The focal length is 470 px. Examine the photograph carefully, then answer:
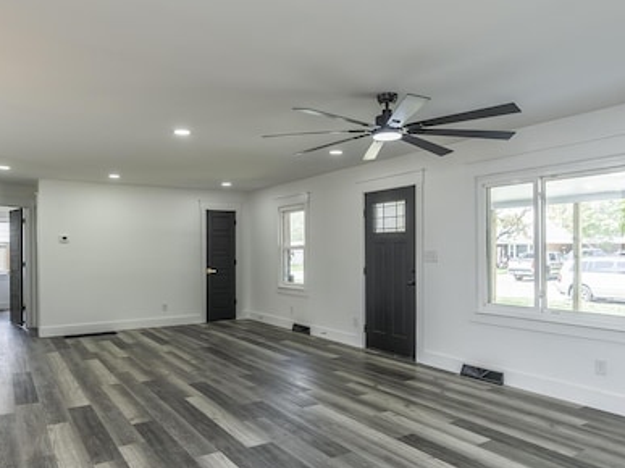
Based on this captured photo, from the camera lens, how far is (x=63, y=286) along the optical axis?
737cm

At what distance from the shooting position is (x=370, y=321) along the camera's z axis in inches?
249

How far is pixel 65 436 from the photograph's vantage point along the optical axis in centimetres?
323

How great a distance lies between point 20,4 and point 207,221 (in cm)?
668

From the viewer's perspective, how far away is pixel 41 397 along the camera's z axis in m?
4.12

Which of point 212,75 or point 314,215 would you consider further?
point 314,215

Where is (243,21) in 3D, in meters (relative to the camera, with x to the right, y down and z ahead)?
(-0.36, -1.07, 2.43)

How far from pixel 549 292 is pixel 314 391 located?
242cm

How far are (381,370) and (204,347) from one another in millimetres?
2566

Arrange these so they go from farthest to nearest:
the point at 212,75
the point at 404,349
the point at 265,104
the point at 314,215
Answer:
the point at 314,215, the point at 404,349, the point at 265,104, the point at 212,75

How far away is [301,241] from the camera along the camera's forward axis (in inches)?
313

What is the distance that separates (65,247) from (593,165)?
7.23 m

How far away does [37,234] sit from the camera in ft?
23.8

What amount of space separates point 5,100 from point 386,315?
4647mm

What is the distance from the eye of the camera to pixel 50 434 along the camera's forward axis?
3.26 metres

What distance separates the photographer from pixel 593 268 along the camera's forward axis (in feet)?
13.9

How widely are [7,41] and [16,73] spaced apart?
51cm

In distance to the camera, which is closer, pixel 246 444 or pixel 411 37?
pixel 411 37

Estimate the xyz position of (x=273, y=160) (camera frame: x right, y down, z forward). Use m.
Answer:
(-0.51, -0.92, 6.04)

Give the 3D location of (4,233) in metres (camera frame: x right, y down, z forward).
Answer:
(-7.89, 0.00, 11.62)

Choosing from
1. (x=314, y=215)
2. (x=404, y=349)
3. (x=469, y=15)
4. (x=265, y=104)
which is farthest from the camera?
(x=314, y=215)

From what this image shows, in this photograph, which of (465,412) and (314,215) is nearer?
(465,412)

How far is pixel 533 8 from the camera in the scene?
7.87ft
